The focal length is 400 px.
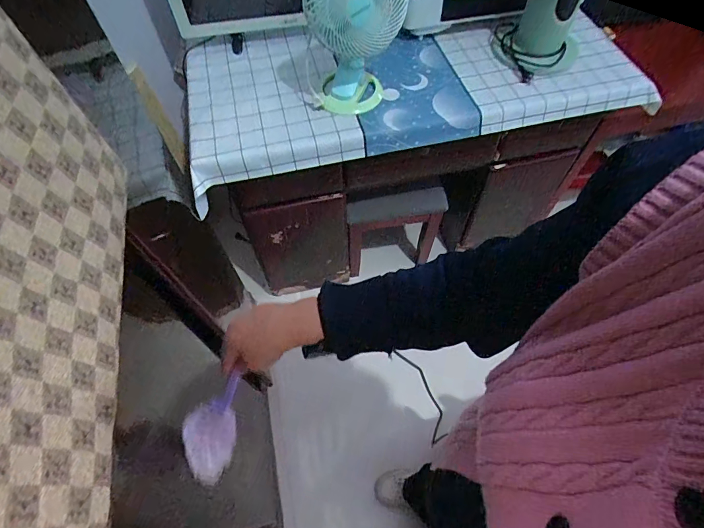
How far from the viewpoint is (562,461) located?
242mm

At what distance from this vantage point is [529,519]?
0.820ft

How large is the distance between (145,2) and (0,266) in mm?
1297

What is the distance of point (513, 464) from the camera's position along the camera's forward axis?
0.890 feet

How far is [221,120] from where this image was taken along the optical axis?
3.385 feet

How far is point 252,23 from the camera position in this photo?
119.9 cm

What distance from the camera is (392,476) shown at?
129.6 centimetres

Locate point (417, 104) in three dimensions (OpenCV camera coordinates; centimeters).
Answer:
(17.1, -42.0, 104.3)

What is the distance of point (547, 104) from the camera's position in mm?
1070

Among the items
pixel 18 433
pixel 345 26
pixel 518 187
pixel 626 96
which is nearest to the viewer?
pixel 18 433

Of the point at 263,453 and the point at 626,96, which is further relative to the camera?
the point at 263,453

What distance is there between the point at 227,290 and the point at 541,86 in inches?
46.60

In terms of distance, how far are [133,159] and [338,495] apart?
3.935ft

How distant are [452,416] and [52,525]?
4.817 ft

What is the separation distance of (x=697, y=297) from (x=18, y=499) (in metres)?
0.324

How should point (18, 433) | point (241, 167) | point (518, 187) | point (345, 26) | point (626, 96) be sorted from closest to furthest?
point (18, 433) < point (345, 26) < point (241, 167) < point (626, 96) < point (518, 187)

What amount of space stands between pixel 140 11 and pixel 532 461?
1.499 m

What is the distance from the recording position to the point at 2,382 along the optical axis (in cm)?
18.0

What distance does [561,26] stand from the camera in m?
1.109

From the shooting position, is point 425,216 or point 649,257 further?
point 425,216

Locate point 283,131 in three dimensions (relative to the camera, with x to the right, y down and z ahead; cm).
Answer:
(-17.3, -33.5, 100.2)

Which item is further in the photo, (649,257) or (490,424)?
(490,424)

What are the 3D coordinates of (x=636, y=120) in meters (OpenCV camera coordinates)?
(0.942, -0.476, 1.310)
